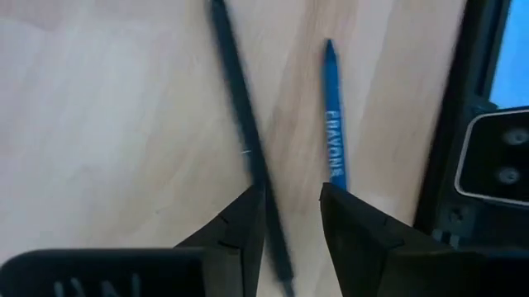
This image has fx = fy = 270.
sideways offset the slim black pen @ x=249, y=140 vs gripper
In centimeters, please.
1.8 cm left.

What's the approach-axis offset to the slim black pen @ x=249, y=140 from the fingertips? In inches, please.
0.8 in.

